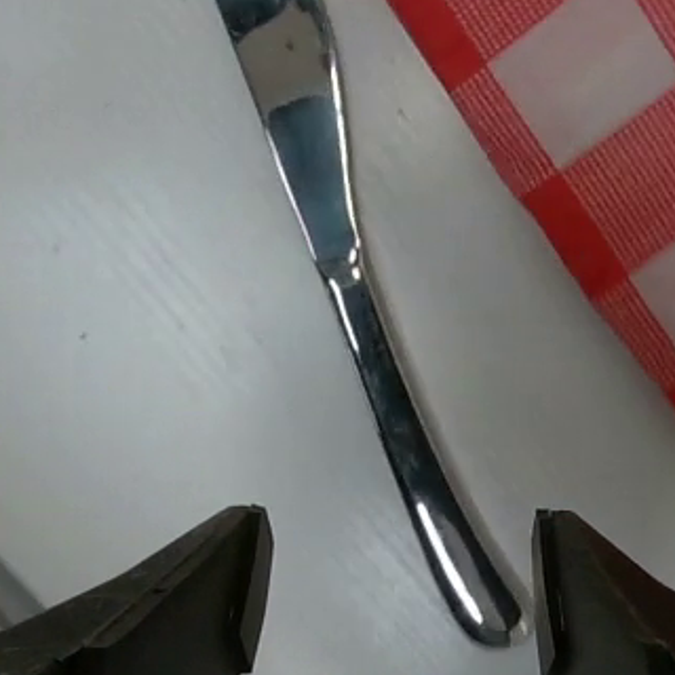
Give the pixel coordinates of the knife.
<338, 262>

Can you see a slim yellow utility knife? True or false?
False.

